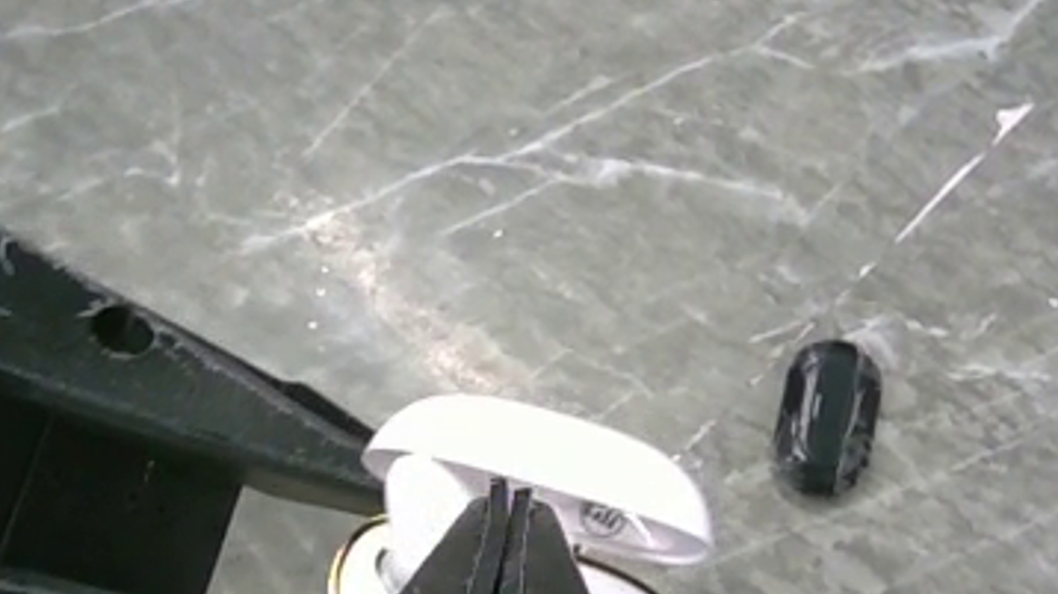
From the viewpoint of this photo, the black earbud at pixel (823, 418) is 47 centimetres away.
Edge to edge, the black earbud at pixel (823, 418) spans 4 centimetres.
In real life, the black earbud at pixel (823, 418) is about 7 centimetres long.
